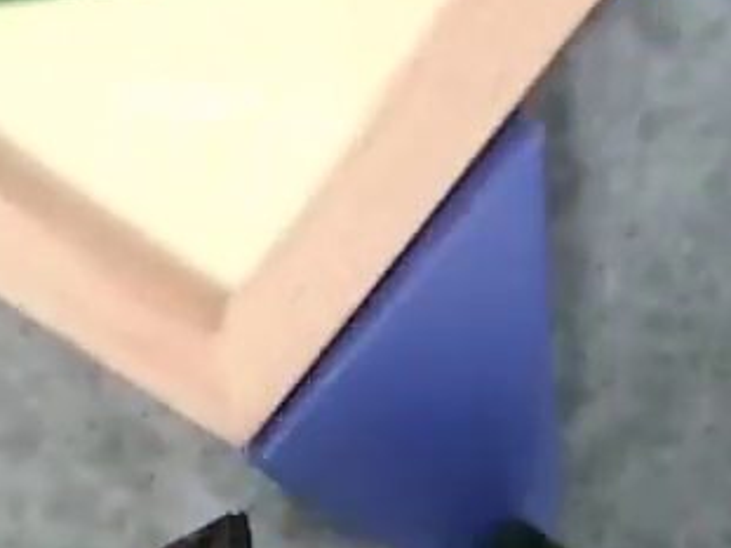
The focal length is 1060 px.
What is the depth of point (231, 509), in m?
0.128
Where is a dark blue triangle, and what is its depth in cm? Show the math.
Pixel: (438, 405)
Opposite edges: (381, 282), (558, 423)
Span in the image = √((558 - 381)² + (423 - 282)²) = 226 px
Physical span ≈ 2.4 cm
Distance = focal length · physical span / span in the image = 1060 · 2.4 / 226 = 11.3 cm
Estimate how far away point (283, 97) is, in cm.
10.5
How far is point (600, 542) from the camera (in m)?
0.131
